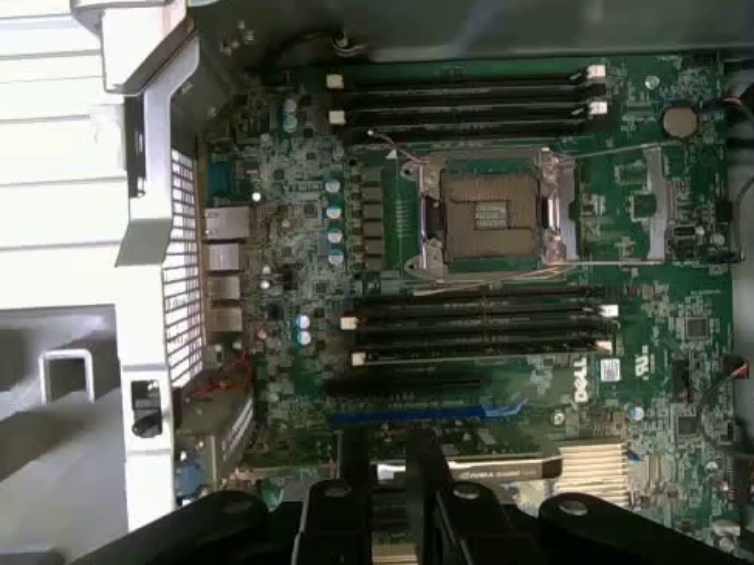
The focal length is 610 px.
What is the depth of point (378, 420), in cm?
35.2
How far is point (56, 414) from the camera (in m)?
0.376
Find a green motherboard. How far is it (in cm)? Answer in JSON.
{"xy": [363, 166], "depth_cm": 35.7}
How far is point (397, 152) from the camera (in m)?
0.357
